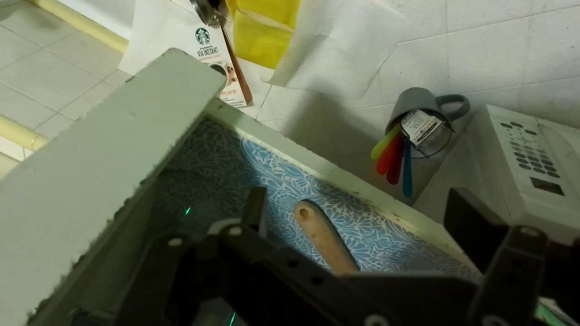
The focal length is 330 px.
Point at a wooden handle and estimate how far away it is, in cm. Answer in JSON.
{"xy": [324, 237], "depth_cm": 28.9}
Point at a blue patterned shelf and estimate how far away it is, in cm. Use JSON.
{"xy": [290, 176], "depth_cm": 27.1}
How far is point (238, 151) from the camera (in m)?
0.265
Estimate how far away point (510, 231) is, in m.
0.118
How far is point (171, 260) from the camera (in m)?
0.098
